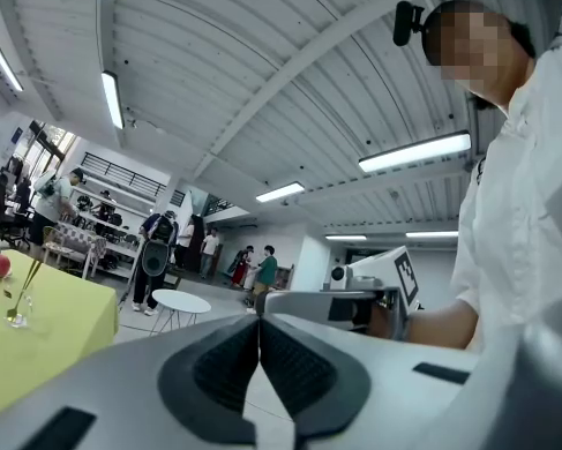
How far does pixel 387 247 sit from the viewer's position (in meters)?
4.804

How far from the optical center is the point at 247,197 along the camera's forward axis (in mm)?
4668

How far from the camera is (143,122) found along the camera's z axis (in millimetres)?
2288

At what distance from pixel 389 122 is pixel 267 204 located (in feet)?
11.186

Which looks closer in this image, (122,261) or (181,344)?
(181,344)

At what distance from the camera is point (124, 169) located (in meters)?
3.045

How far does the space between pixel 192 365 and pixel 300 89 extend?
2115mm

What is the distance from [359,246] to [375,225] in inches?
49.01

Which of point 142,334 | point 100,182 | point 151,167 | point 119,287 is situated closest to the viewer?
point 142,334

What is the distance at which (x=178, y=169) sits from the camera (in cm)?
369.3

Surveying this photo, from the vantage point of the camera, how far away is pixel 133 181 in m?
3.200

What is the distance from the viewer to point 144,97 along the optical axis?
68.72 inches

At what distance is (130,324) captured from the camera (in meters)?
1.359

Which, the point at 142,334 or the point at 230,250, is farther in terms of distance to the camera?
the point at 230,250

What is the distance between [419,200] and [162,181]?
550.2 centimetres

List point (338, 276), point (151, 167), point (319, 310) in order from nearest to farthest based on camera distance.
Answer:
point (319, 310) → point (338, 276) → point (151, 167)

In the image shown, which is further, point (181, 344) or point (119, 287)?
point (119, 287)

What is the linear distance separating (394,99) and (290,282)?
4229 mm

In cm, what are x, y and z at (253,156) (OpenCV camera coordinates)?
(-45.7, -118.6, 286.7)

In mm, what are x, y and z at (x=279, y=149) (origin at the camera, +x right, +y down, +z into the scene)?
(-1, -1156, 2566)

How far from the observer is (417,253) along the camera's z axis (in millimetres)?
4269

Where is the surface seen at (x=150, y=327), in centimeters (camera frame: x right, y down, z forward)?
(-150.2, 121.8, 153.2)

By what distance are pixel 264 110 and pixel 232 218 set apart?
3.679 meters
